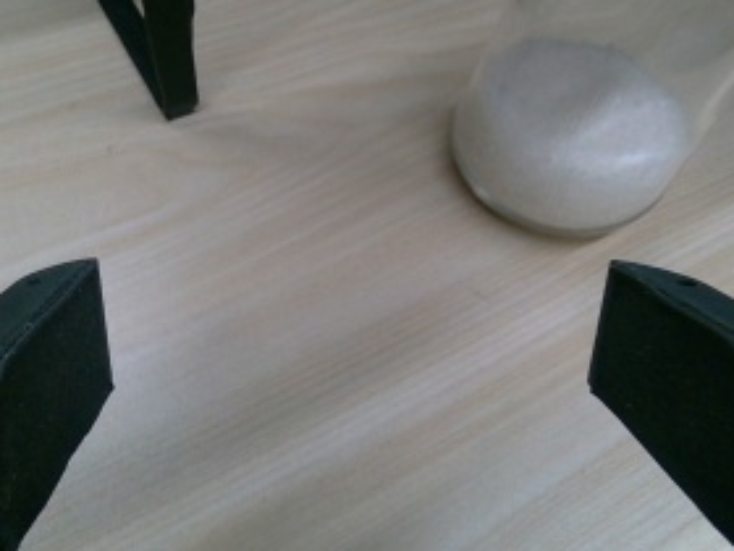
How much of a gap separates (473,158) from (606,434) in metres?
0.088

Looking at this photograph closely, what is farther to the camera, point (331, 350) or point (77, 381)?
point (331, 350)

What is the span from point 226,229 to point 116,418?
6.5 cm

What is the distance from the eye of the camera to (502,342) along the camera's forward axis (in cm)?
16.9

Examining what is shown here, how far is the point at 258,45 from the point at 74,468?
0.169 m

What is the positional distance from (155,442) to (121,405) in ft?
0.046

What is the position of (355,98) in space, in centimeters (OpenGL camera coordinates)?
(-0.5, 6.7, -21.5)

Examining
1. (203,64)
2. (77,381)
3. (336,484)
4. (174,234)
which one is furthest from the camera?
(203,64)

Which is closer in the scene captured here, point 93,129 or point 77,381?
point 77,381

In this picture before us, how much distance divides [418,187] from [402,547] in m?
0.111

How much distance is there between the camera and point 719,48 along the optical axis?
0.141m

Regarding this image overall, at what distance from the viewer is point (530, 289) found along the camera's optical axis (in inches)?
7.10

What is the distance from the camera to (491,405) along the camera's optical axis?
0.522 feet

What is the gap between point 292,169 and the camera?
19.3 cm

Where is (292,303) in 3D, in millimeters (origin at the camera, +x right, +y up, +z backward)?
(-22, -8, -166)

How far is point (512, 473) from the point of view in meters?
0.150

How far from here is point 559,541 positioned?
0.470 ft

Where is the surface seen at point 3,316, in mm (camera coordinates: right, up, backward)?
(-48, -5, -71)

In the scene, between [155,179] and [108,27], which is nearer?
[155,179]

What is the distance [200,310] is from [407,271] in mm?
64

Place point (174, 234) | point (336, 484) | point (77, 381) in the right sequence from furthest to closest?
point (174, 234), point (336, 484), point (77, 381)

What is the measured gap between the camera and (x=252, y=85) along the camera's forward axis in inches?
8.32

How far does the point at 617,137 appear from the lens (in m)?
0.161
